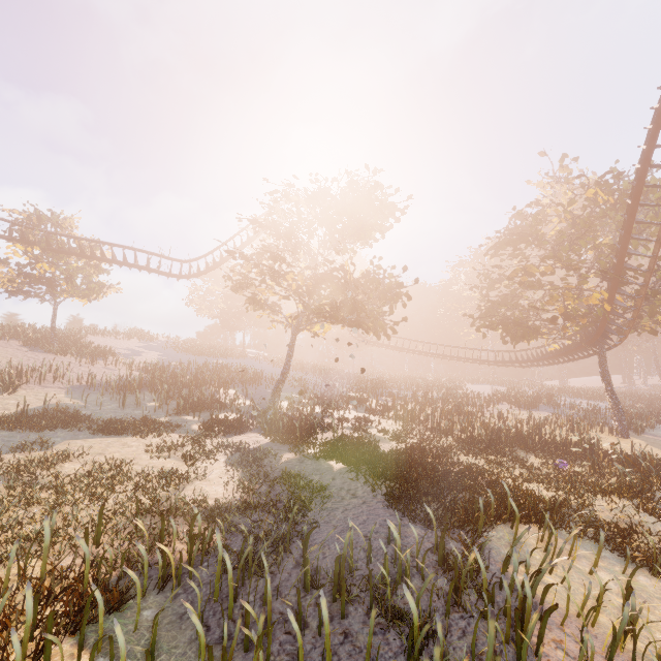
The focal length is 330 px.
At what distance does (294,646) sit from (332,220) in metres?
17.8

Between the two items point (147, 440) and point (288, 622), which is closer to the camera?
point (288, 622)

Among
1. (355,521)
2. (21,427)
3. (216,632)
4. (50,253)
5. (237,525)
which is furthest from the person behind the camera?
(50,253)

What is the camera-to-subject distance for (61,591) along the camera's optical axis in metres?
5.36

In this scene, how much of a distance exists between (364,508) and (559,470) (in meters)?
11.7

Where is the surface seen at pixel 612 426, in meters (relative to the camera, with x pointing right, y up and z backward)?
(20.93, -7.08, -24.48)

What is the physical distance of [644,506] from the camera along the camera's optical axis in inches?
425

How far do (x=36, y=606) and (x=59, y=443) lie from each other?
10.4m

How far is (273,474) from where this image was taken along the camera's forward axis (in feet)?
36.4

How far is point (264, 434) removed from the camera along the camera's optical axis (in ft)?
53.3

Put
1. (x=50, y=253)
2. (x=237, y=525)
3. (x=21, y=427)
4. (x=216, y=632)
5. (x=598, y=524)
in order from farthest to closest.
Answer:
1. (x=50, y=253)
2. (x=21, y=427)
3. (x=598, y=524)
4. (x=237, y=525)
5. (x=216, y=632)

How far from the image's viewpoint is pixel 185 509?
8.45 m

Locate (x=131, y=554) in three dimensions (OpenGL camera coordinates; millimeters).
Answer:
(-3851, -4332, -6402)

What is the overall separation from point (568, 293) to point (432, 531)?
2040 cm

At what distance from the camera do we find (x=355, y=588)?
20.1 ft

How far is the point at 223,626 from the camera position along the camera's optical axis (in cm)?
482

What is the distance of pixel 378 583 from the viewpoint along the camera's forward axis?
6.31m

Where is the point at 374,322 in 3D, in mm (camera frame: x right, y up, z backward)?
(2638, 465, -19859)

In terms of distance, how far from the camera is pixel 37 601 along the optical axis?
181 inches

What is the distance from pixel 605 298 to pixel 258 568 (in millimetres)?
24505

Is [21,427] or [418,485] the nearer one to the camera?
[418,485]

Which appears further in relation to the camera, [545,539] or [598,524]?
[598,524]

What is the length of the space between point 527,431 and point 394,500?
16.9m
